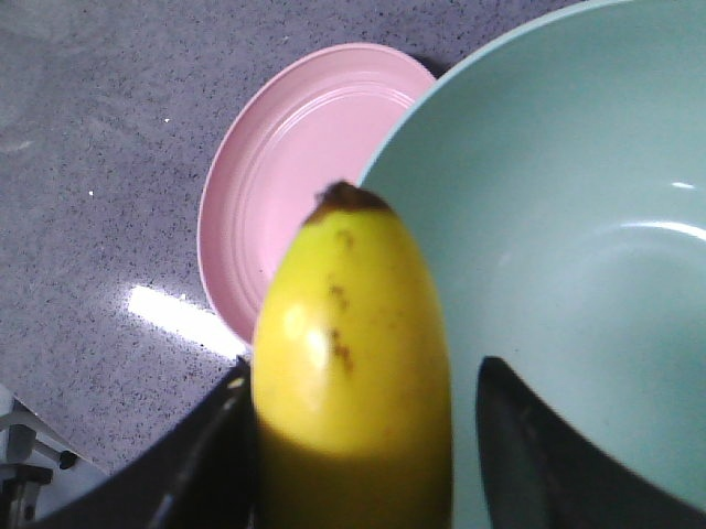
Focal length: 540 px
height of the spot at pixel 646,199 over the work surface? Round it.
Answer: About 2 cm
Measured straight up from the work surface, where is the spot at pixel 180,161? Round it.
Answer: About 0 cm
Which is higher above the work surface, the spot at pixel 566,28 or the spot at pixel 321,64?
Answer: The spot at pixel 566,28
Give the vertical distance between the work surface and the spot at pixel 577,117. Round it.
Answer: About 5 cm
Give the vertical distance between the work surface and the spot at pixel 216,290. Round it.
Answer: About 2 cm
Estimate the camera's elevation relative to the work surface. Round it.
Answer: About 26 cm
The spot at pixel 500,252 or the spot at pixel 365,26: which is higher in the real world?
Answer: The spot at pixel 500,252
